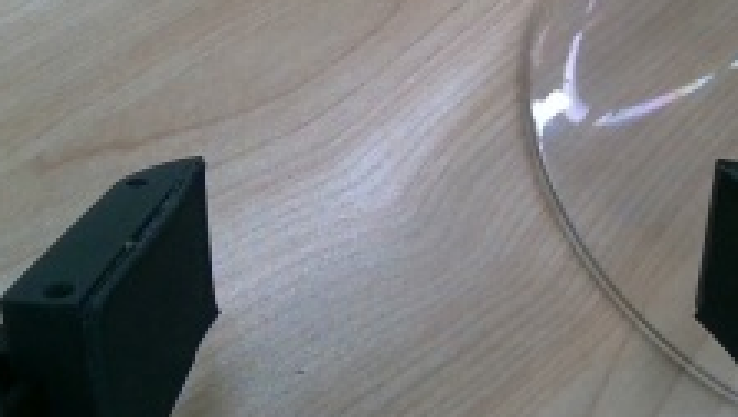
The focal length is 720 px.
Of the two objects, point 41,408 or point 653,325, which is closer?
point 41,408

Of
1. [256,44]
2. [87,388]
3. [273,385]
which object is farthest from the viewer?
[256,44]

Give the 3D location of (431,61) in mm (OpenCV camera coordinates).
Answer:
(14, -33, 159)

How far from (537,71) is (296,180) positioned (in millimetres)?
62

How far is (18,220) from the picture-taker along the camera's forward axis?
13.1 centimetres

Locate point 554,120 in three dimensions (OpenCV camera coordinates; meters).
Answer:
(0.041, -0.020, 0.157)

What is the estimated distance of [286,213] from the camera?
0.139m

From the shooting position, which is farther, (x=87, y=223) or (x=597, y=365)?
(x=597, y=365)

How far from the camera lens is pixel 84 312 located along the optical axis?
0.067 meters

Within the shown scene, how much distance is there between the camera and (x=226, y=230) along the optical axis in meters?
0.136

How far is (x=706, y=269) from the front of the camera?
99mm

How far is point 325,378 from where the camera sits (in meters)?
0.128

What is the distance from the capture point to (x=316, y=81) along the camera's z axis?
0.153 metres

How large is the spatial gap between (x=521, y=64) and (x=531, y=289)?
5.4 cm

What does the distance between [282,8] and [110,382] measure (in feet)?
0.354

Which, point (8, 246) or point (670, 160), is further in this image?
point (670, 160)

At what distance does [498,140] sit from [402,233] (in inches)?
1.22

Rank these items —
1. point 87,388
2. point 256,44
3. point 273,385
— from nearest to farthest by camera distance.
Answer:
point 87,388 < point 273,385 < point 256,44

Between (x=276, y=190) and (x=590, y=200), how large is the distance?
66 mm

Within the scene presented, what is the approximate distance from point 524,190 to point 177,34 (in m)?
0.080

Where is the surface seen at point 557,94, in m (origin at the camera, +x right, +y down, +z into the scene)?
(0.043, -0.026, 0.161)

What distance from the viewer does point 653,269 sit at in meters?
0.146

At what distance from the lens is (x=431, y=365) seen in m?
0.132
